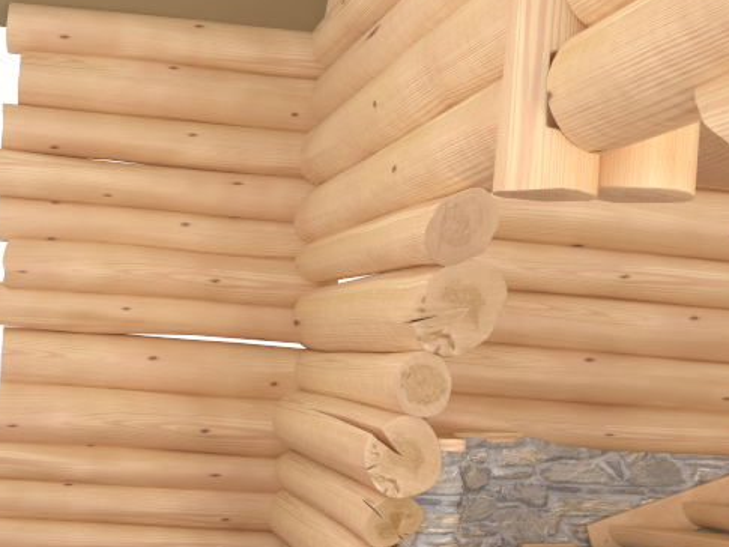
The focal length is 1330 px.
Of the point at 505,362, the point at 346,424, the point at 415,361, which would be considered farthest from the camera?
the point at 505,362

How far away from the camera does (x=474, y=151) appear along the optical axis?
19.7ft

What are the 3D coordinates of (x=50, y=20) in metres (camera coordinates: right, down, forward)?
(-2.33, -1.87, 9.91)

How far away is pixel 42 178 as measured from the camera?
9831 mm

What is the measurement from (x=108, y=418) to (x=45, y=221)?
155 centimetres

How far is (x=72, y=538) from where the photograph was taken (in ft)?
32.3

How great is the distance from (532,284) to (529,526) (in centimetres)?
159

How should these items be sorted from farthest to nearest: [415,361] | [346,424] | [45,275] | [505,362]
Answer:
[45,275] > [505,362] > [346,424] > [415,361]

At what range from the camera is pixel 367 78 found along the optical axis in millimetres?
8809

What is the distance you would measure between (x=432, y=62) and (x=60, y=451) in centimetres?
472

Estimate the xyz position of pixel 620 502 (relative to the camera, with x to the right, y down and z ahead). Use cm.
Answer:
(171, 154, 897)

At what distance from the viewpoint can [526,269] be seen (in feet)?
28.8

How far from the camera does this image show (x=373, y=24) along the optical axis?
8.96 m

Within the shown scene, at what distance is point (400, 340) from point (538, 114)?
2.53 metres

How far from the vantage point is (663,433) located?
895 cm

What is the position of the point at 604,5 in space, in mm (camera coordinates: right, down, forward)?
(848, -946, 4917)

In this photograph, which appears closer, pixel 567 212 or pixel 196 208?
pixel 567 212

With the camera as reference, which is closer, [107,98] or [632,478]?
[632,478]

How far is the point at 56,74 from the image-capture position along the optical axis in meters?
9.90

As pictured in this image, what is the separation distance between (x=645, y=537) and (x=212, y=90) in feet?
14.8

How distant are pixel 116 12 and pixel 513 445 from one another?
174 inches

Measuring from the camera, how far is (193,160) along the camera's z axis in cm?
1015

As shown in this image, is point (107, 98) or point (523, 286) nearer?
point (523, 286)
